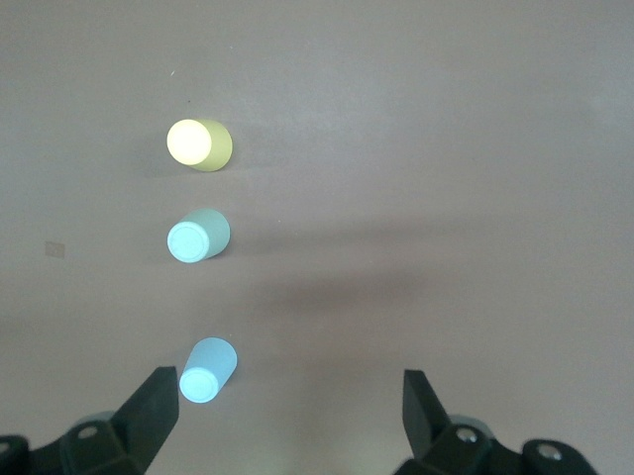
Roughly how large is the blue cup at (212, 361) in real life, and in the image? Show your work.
Actual size ≈ 10.2 cm
Edge pixels: (193, 400), (223, 339)
Apparent size = sqrt((223 - 193)^2 + (400 - 339)^2) = 68 px
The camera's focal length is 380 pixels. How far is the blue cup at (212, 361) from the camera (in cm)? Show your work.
Depth = focal length * actual size / apparent size = 380 * 10.2 / 68 = 57.0 cm
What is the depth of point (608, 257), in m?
0.60
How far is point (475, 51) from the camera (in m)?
0.54
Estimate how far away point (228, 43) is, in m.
0.54
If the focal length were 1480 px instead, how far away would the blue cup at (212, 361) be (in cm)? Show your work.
Depth = focal length * actual size / apparent size = 1480 * 10.2 / 68 = 222.0 cm
